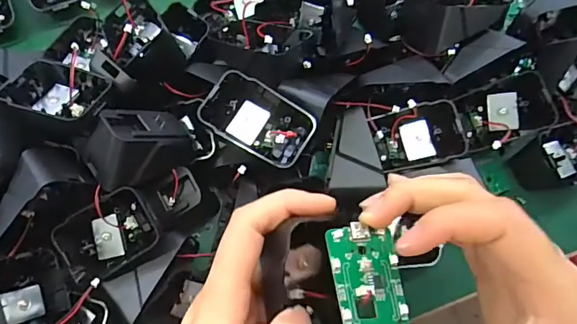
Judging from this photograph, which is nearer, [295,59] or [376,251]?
[376,251]

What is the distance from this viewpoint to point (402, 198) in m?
0.216

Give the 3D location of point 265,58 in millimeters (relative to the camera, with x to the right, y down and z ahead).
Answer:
(-15, -68, 297)

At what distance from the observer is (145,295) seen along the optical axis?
0.909ft

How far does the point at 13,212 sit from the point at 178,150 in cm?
10.7

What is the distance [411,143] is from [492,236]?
17.1 centimetres

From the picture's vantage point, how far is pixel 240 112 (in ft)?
0.992

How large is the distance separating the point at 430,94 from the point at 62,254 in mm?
283

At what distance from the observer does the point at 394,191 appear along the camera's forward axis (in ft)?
0.715

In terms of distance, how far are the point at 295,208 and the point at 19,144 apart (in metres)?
0.187

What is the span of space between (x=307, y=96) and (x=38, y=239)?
199 millimetres

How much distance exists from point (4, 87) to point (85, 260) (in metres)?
0.125

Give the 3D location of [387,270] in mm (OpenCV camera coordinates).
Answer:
(44, 49, 214)

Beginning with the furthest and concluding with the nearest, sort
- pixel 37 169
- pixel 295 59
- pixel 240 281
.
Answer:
pixel 295 59, pixel 37 169, pixel 240 281

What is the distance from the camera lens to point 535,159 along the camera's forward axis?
35.1 centimetres

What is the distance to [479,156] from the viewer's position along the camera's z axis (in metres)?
0.378

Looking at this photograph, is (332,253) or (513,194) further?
(513,194)

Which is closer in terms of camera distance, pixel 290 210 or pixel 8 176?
pixel 290 210

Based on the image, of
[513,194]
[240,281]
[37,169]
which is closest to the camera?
[240,281]

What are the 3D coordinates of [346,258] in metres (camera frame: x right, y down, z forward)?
(0.026, 0.044, 0.211)

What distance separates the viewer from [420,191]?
21.5cm

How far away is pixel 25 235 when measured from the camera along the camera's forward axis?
279mm

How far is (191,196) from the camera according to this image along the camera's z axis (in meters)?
0.305
